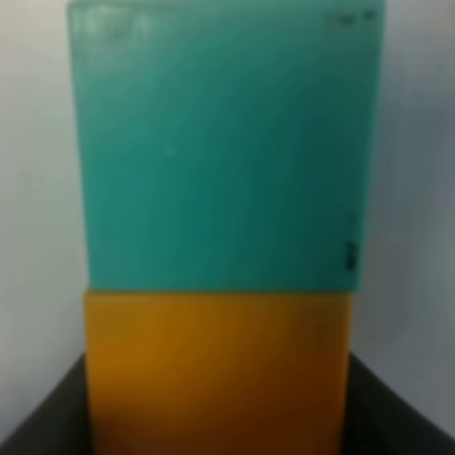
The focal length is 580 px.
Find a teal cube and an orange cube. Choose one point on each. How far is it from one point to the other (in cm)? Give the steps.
Teal cube: pixel (224, 153), depth ≈ 8.7 cm
Orange cube: pixel (215, 372), depth ≈ 9.8 cm
Difference in the image plane ≈ 3.6 cm
Depth difference = 9.8 − 8.7 = 1.1 cm
Total distance = √(difference in the image plane² + depth difference²) = √(3.6² + 1.1²) = 3.8 cm
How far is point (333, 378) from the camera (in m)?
0.10
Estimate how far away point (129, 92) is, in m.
0.08
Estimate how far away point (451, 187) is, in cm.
11.8
